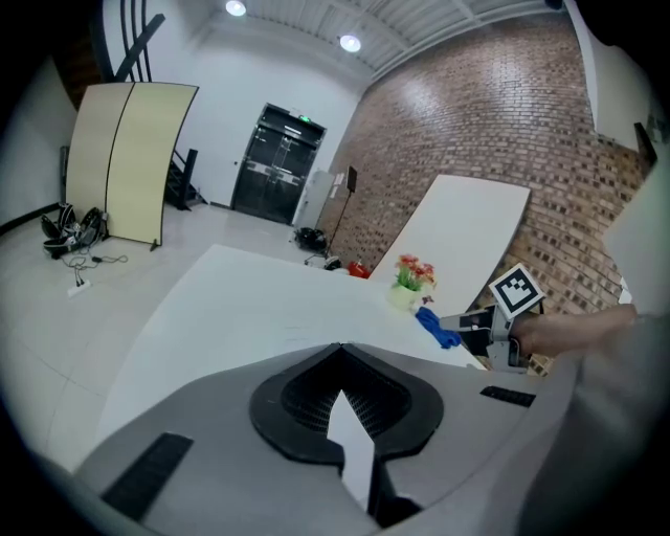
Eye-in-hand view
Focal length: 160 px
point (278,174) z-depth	421 cm
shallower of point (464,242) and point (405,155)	Point (464,242)
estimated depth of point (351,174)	243 cm
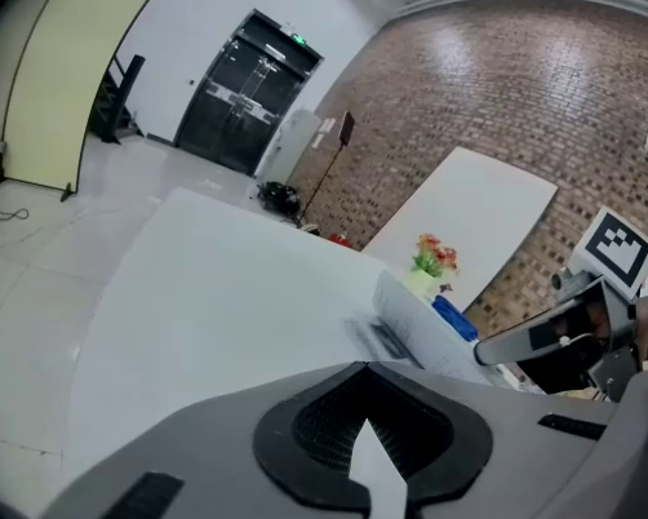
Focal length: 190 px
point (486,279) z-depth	87 cm
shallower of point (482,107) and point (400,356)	Point (400,356)
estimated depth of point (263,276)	27 cm
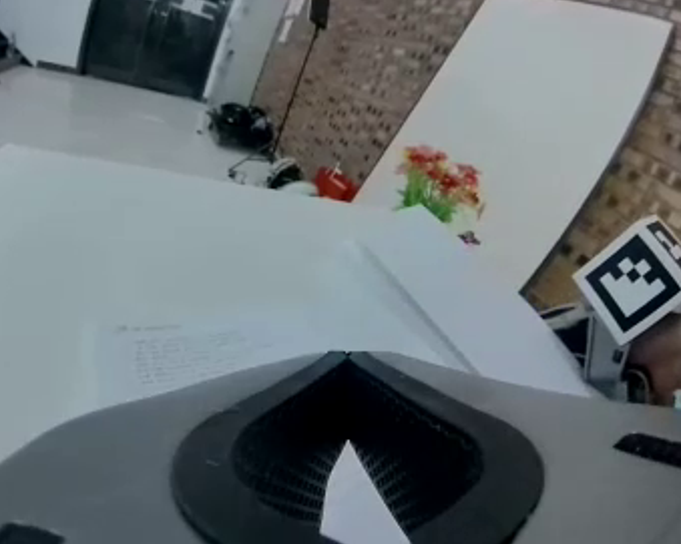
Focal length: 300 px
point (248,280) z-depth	32 cm
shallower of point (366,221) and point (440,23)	Point (366,221)
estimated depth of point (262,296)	31 cm
